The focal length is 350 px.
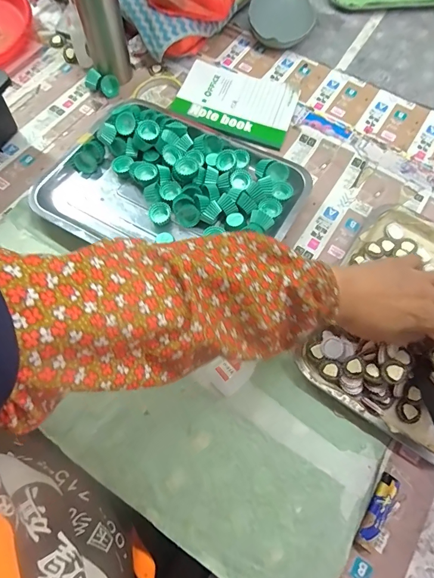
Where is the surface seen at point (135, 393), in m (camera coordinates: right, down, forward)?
(-0.099, 0.126, 0.423)

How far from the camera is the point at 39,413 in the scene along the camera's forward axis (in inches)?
8.05

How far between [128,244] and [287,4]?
2.312ft

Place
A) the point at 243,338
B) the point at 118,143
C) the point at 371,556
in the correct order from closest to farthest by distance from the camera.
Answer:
the point at 243,338, the point at 371,556, the point at 118,143

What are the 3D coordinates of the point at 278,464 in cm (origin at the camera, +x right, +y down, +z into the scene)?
(7.0, 20.1, 40.0)

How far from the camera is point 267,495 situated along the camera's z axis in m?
0.390

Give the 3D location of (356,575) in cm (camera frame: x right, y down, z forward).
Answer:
(14.6, 29.9, 36.5)

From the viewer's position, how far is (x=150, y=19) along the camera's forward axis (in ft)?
1.931

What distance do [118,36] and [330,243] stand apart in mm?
478

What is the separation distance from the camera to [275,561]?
0.365 meters

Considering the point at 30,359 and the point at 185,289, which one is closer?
the point at 30,359

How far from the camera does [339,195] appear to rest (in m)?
0.553

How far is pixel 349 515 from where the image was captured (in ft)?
1.242

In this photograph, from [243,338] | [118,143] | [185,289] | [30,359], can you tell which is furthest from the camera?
[118,143]

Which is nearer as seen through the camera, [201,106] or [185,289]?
[185,289]

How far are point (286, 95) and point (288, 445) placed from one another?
571 millimetres

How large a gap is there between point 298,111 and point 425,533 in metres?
0.627

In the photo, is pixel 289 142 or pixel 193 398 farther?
pixel 289 142

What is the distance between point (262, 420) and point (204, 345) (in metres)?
0.213

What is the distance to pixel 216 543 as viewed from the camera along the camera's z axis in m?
0.371

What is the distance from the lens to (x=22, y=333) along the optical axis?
182mm

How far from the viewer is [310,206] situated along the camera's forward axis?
0.544 metres

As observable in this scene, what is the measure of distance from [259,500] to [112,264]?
318 mm
